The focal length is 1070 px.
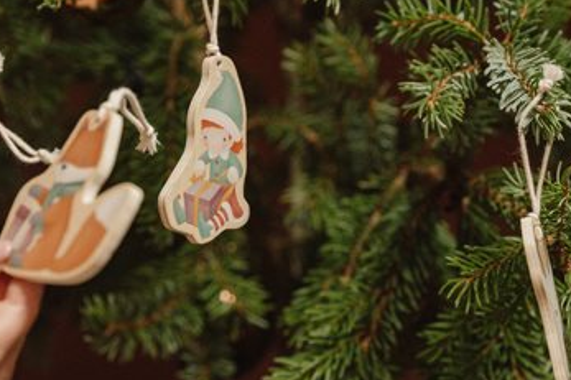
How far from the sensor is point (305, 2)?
699 millimetres

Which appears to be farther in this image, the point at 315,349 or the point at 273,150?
the point at 273,150

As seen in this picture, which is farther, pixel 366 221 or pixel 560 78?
pixel 366 221

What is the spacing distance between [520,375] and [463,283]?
0.20ft

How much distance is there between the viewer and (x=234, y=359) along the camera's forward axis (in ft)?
2.38

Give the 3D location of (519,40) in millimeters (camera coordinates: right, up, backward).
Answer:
(125, 81, -579)

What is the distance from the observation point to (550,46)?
0.59 metres

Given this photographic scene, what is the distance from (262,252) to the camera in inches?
30.1

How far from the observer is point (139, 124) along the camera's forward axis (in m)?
0.52

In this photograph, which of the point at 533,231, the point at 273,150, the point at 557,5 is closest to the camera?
the point at 533,231

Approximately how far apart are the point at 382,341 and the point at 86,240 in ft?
0.73

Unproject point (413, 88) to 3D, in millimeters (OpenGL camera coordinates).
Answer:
(65, 52, -544)

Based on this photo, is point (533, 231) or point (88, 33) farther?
point (88, 33)

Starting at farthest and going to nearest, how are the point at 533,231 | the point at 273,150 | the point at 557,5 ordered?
the point at 273,150
the point at 557,5
the point at 533,231

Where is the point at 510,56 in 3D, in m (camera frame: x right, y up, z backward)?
(0.12, 0.07, -0.56)

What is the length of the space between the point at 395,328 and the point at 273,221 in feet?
0.63

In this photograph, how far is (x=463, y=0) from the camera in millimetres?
595

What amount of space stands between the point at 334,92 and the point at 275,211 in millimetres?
148

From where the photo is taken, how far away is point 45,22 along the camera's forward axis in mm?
702

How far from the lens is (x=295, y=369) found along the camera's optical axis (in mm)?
598

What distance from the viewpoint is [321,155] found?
746mm

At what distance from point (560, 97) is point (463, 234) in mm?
130

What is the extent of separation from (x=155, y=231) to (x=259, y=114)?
135 mm
